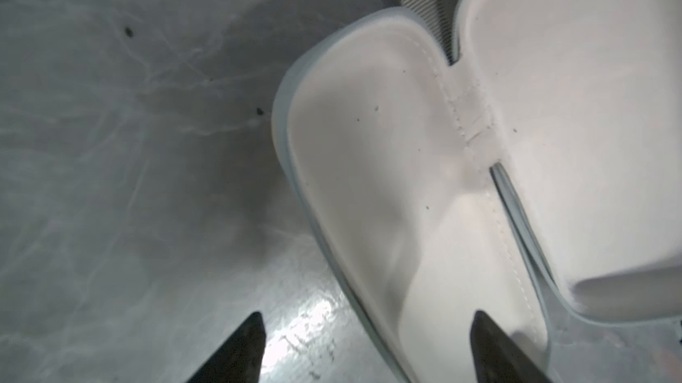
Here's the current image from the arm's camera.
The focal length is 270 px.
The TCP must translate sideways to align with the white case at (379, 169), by 0.3 inches to the right.
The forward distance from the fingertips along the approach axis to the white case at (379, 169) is 1.7 inches.
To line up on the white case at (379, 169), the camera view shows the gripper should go up.
